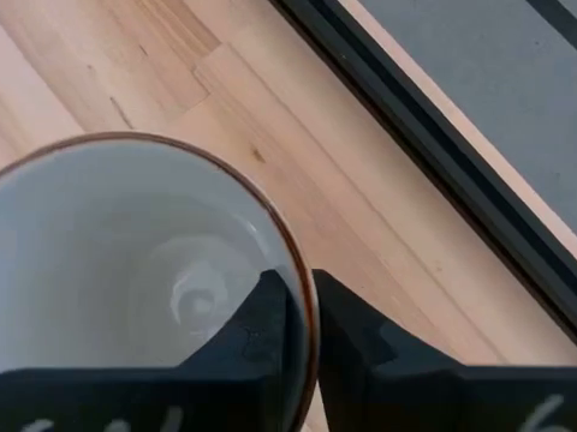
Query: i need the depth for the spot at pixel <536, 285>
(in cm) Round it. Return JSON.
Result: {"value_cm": 21}
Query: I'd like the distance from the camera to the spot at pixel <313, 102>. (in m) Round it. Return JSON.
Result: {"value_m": 0.23}
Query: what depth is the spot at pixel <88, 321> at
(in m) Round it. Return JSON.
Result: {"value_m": 0.12}
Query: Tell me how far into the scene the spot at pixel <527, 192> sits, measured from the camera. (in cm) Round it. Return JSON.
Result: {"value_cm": 22}
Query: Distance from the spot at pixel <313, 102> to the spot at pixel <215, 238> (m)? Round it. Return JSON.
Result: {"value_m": 0.12}
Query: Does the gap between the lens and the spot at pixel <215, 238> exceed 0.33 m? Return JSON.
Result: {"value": false}
